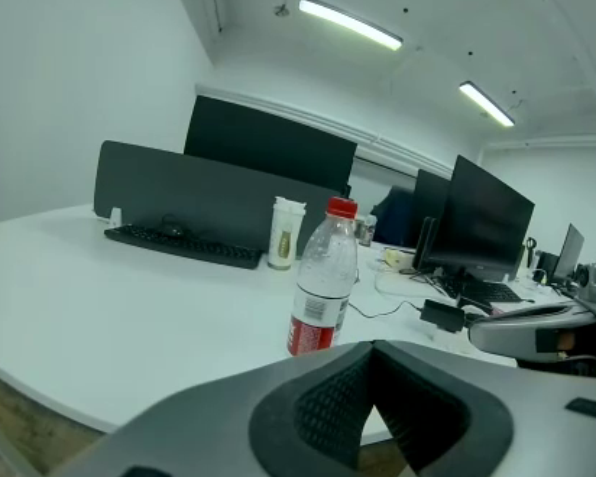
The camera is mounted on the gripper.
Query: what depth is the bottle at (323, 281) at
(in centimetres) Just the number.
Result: 22.4
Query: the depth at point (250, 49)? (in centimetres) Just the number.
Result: 278.1
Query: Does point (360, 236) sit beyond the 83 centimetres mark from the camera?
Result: Yes.
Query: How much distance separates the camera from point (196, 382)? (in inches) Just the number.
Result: 9.1
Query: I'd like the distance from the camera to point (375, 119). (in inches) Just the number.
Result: 120.5
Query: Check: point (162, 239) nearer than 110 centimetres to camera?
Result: Yes.
